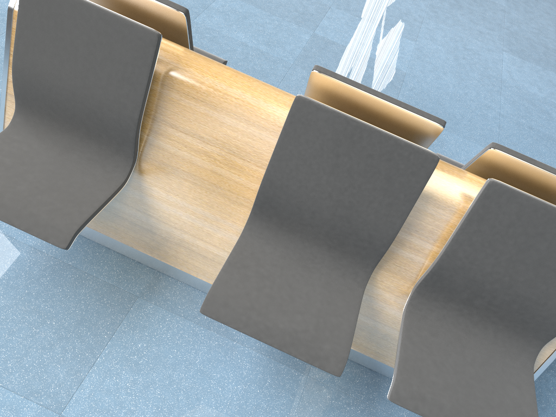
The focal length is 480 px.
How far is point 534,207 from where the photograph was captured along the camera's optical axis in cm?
148

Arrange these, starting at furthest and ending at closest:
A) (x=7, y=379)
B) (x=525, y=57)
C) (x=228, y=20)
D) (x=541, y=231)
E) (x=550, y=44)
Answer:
1. (x=550, y=44)
2. (x=525, y=57)
3. (x=228, y=20)
4. (x=7, y=379)
5. (x=541, y=231)

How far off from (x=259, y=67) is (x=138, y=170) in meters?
1.54

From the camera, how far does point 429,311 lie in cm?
173

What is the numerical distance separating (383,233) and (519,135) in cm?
227

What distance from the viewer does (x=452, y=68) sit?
12.2 ft

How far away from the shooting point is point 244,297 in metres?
1.57

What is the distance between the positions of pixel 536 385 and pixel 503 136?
1783 millimetres

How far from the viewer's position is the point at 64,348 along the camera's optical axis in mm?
1724

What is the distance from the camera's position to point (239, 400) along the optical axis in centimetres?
176

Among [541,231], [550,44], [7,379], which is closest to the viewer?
[541,231]

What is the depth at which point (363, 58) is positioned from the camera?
261cm

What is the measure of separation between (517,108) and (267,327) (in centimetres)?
297

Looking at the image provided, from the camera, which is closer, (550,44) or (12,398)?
(12,398)

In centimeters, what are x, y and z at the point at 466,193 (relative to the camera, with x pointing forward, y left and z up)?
(160, -63, 5)

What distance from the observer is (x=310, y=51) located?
337cm

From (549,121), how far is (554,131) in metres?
0.10

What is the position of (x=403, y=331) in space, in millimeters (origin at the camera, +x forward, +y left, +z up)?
(1658, -433, -423)

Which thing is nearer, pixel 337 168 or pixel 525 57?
pixel 337 168

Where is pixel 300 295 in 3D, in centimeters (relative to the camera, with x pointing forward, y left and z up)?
(164, -8, -29)

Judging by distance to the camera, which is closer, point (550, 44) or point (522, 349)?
point (522, 349)

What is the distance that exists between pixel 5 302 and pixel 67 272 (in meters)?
0.23

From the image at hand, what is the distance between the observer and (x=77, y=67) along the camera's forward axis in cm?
163
